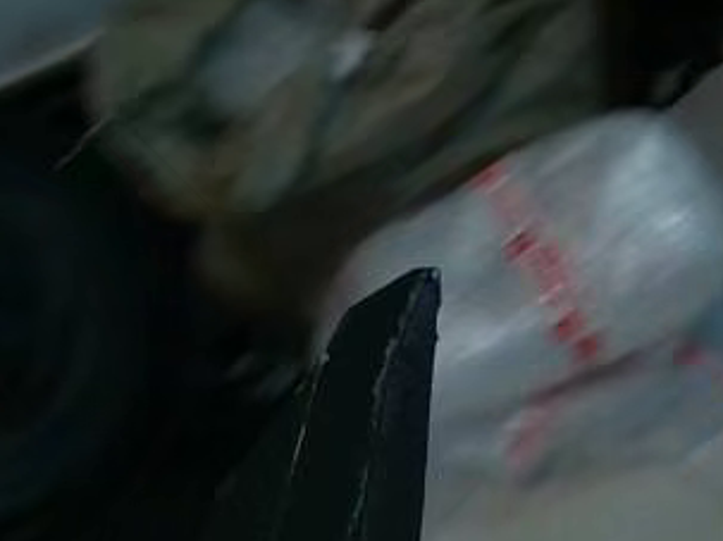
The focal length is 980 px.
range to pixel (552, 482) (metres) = 1.024
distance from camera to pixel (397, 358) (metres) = 0.096
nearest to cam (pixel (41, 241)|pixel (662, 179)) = pixel (41, 241)
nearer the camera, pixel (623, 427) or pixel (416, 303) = pixel (416, 303)
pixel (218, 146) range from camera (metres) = 0.995
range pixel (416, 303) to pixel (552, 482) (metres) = 0.947
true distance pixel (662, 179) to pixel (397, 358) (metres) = 0.935
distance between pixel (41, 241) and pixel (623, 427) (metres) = 0.591
